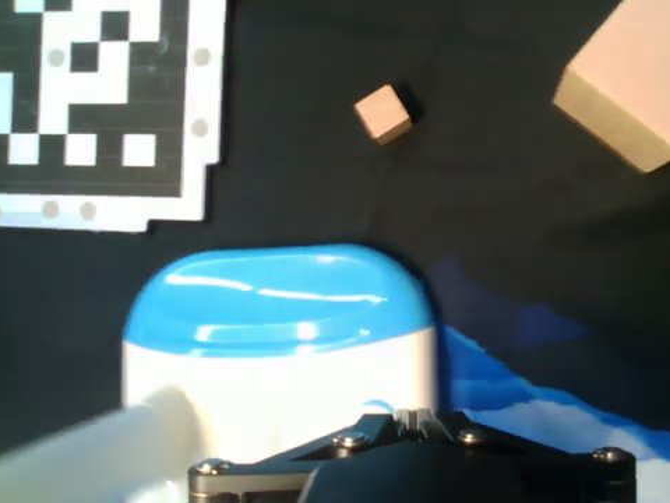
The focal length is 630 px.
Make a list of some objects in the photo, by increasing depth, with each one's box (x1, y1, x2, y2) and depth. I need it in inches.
- blue and white container: [123, 246, 437, 462]; 11.9 in
- wooden block: [355, 85, 412, 144]; 12.3 in

